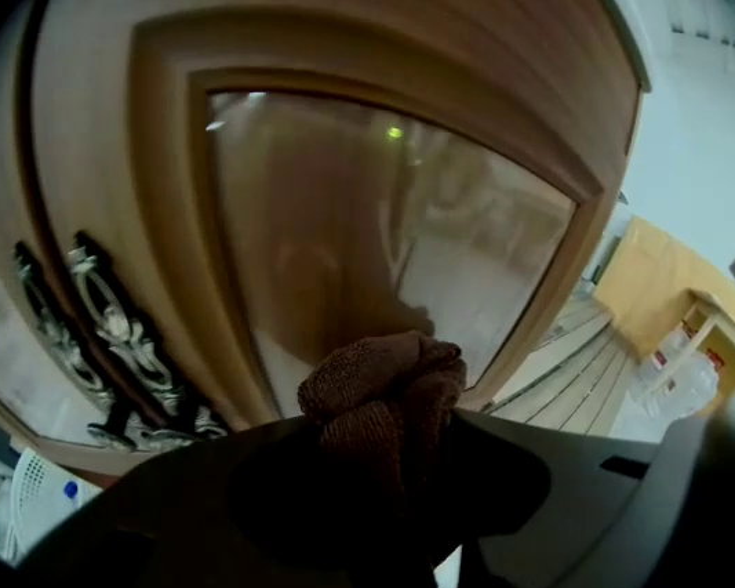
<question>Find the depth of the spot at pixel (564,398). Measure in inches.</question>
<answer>20.2 in</answer>
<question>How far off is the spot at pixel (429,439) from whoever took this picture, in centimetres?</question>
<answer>7.3 cm</answer>
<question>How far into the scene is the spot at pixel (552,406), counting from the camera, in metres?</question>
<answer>0.487 m</answer>
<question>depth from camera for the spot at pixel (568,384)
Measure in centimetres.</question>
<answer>56.1 cm</answer>
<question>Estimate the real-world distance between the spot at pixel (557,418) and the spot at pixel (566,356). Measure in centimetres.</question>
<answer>28.6 cm</answer>
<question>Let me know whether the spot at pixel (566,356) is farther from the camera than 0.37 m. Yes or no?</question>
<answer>yes</answer>
